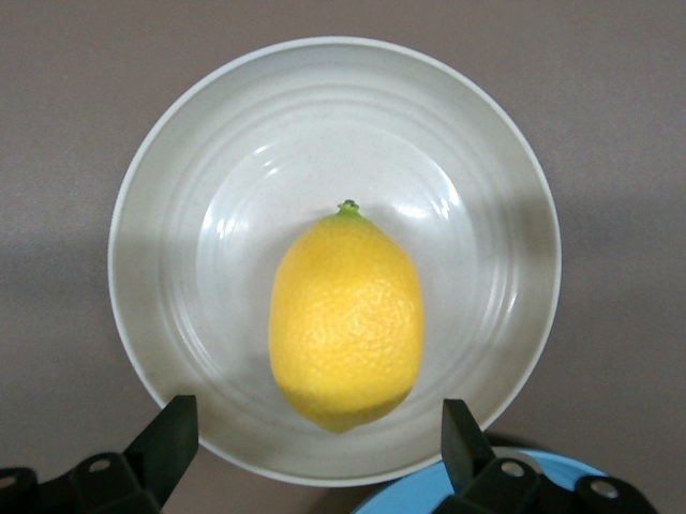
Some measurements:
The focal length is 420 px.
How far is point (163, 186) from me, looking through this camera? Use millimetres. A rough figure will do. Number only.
182

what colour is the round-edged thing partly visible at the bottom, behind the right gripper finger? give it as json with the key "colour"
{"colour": "blue"}

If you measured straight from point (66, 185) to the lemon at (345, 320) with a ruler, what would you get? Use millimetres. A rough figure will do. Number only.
153

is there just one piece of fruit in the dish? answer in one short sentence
yes, there's just one piece of fruit in it.

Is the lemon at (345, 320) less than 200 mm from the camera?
yes

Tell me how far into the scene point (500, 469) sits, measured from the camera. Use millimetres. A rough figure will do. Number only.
104

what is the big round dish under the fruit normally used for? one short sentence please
it's normally used for holding or serving food.

